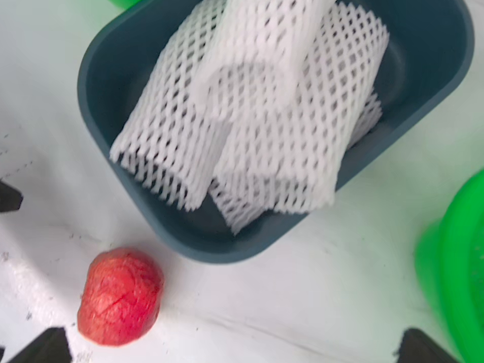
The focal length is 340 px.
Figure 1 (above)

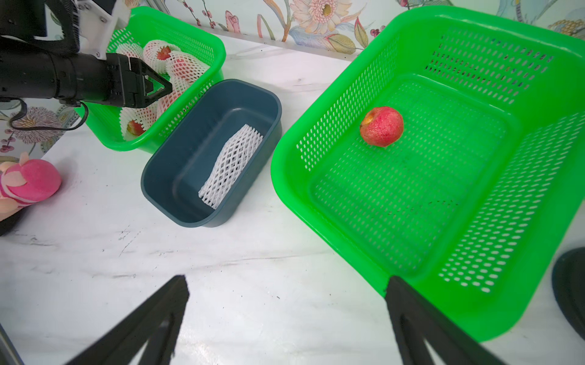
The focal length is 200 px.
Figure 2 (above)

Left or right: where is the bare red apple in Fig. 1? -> left
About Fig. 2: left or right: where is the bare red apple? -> right
